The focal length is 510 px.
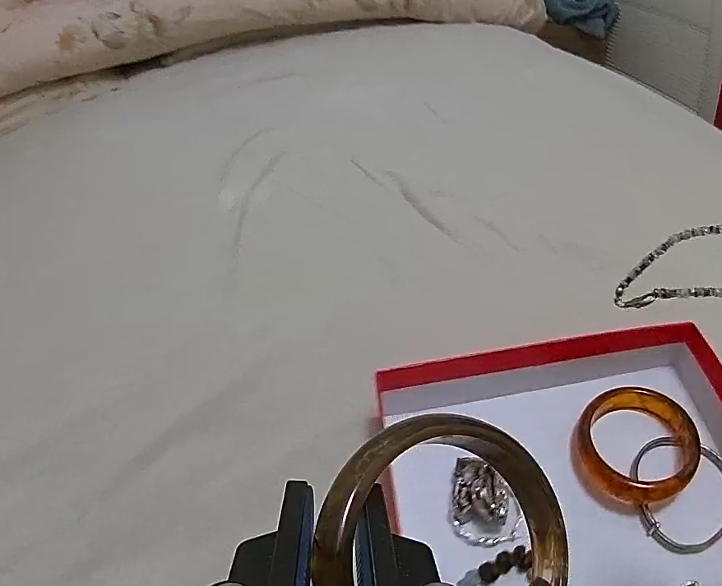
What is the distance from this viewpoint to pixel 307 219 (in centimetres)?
44.8

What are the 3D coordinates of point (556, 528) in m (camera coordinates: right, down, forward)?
(0.053, 0.061, 0.118)

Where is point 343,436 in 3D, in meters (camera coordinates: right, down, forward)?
(-0.010, 0.079, 0.275)

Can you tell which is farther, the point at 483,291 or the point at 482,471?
the point at 483,291

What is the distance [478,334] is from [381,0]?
3.212 ft

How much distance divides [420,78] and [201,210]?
448mm

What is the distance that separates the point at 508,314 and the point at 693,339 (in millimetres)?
129

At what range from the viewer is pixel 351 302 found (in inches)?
14.16

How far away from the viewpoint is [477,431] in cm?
12.4

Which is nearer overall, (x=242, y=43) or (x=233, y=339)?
(x=233, y=339)

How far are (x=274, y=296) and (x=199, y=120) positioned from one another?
45.2 cm

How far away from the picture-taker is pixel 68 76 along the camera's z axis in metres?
0.96

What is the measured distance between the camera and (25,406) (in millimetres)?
307

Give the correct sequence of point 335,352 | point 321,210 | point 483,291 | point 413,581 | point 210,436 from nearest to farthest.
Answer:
point 413,581
point 210,436
point 335,352
point 483,291
point 321,210

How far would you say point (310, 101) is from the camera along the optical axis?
0.70 meters

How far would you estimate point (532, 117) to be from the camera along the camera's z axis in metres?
0.61

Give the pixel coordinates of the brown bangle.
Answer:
[441, 529]

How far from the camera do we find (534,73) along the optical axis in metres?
0.78
